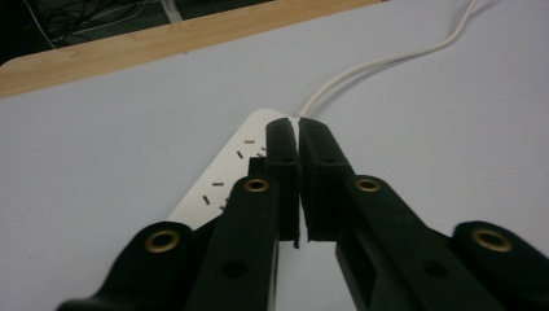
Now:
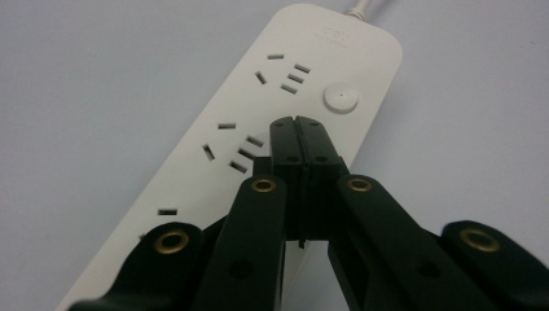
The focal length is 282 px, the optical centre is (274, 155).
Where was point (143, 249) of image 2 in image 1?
on the gripper
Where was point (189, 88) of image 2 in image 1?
[188, 157]
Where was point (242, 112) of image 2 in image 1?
[228, 175]
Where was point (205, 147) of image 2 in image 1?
[203, 196]
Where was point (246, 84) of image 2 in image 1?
[231, 158]
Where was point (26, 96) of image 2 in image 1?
[63, 159]
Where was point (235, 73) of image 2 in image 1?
[223, 151]
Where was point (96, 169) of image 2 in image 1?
[117, 213]
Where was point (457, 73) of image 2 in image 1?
[367, 153]
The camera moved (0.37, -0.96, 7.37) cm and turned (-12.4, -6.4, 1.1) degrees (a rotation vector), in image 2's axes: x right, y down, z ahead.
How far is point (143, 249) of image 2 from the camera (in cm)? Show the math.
Same point in image 1: it moves with the camera, so can't triangulate
Depth by eye ≈ 5.8 cm
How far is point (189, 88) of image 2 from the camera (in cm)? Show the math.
Same point in image 1: (188, 157)
Lens distortion: small
With the camera's turn undone = (188, 157) rotated by (12.4, 6.4, -1.1) degrees = (220, 97)
Disparity in x = 220 − 189 = 31 px
Pixels from centre = 220 − 274 = -54 px
Depth = (focal length × move right − pixels from centre × move ahead) / disparity = (282 × 0.37 − (-54) × 7.37) / 31 = (104.34 − (-397.98)) / 31 = 502.32 / 31 = 16.2 cm
